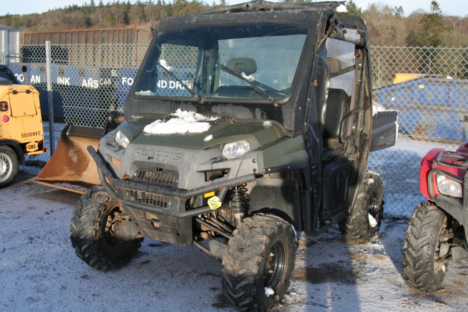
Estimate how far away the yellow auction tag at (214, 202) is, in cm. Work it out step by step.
Edge pixels: (208, 206), (220, 199)
Physical size ≈ 9.2 cm
Size in the image = sqrt((220 - 208)^2 + (206 - 199)^2) = 14 px
Focal length ≈ 450 px
Distance = focal length * physical size / size in the image = 450 * 9.2 / 14 = 295.7 cm
